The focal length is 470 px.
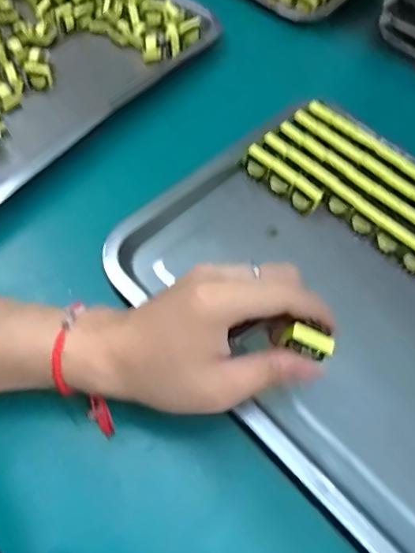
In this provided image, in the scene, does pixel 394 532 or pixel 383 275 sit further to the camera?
pixel 383 275

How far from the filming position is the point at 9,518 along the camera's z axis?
0.30 m

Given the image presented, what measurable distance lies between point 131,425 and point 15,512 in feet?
0.29

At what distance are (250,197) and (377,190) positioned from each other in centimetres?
10.4

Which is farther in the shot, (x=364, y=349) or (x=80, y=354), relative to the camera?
(x=364, y=349)

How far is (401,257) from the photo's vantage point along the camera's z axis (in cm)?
38.3

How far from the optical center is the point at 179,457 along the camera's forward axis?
0.31 m

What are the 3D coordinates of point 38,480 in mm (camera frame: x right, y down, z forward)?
(-110, 131, 308)

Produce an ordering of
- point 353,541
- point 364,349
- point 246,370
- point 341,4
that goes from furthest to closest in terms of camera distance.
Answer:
point 341,4 > point 364,349 > point 353,541 > point 246,370

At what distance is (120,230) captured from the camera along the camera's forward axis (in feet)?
1.19

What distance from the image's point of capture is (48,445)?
310 millimetres

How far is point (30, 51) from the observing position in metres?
0.45

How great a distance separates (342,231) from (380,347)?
0.318 feet

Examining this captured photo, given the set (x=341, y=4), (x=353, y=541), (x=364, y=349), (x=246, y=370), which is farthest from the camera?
(x=341, y=4)

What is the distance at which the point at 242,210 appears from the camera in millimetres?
408

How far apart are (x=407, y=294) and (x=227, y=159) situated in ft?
0.60

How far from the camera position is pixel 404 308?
1.258ft

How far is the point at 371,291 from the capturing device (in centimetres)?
39.2

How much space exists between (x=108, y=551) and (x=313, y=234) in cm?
27.7

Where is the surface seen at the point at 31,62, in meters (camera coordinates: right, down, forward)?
(-0.176, -0.215, 0.442)

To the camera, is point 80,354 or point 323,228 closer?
point 80,354

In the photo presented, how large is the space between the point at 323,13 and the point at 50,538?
1.848 feet

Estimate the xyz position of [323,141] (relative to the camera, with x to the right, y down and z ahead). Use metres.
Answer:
(0.102, -0.121, 0.416)
